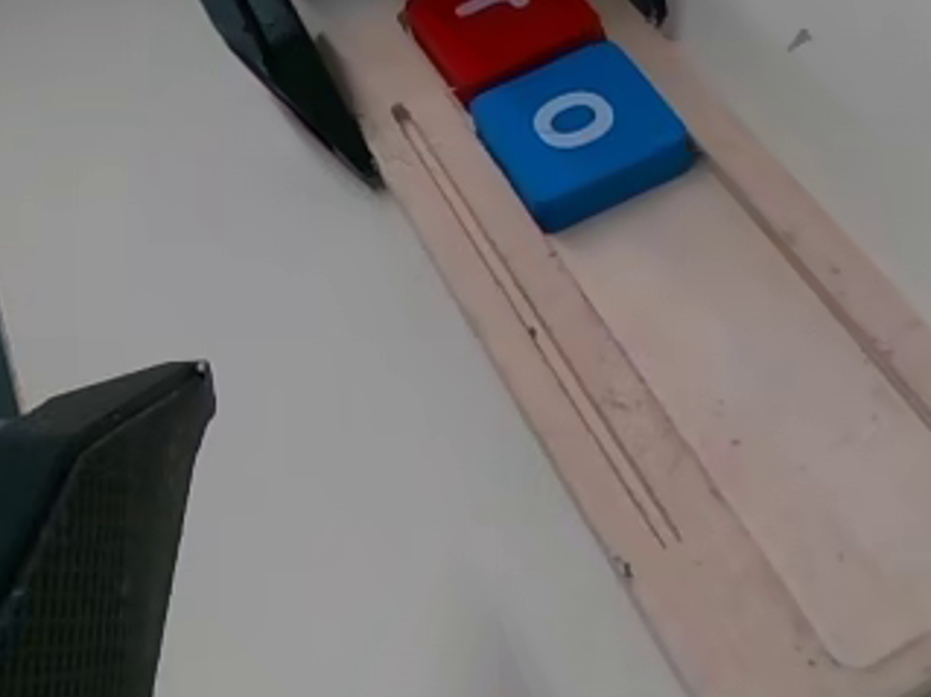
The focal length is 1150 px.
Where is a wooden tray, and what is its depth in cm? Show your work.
Pixel: (780, 459)
Opposite edges: (532, 423), (843, 239)
Size in the image = sqrt((843 - 532)^2 + (423 - 239)^2) = 361 px
Real size ≈ 6.9 cm
Depth = focal length * real size / size in the image = 1150 * 6.9 / 361 = 22.0 cm
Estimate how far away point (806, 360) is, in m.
0.21
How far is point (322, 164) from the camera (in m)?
0.27
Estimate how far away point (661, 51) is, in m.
0.26
